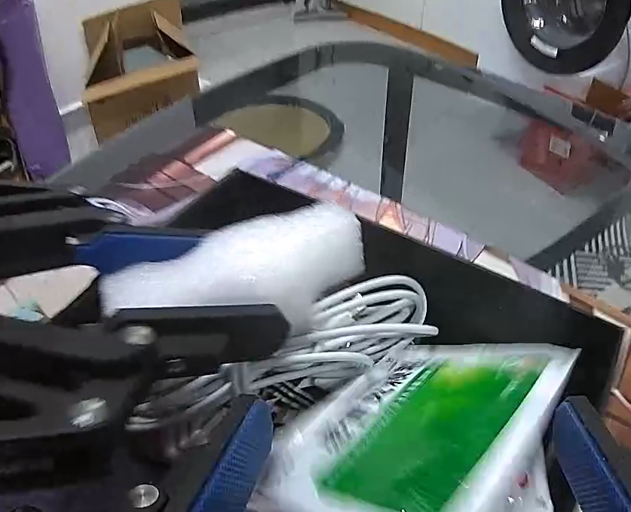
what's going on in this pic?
A black gripper with blue pads is reaching into a dark open box with a green-and-white packet, a coiled pale cable and a piece of white foam, on a glass-topped table with a cardboard box on the floor behind.

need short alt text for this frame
Robot gripper over an open box holding a bundled cable, white foam and a shiny packet.

At what distance from the camera does the green-and-white packet @ (428,443) appear? Answer in millimetres. Digits only.
117

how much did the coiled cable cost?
Can't tell the cable's price from a photo.

In terms of distance from the camera, by what margin does the spot at (188,13) exceed the spot at (528,126)? Answer in millimetres. Digits only.
1592

So which is further, the spot at (81,333) or the spot at (150,251)?
spot at (150,251)

